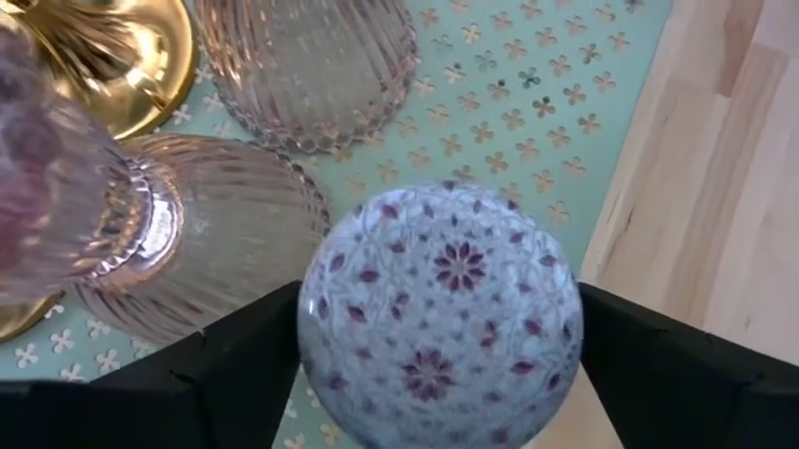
Operator: How far would the fingers have to move in a straight line to touch the patterned white holder at [440, 316], in cm?
Robot: The gap is 2.8 cm.
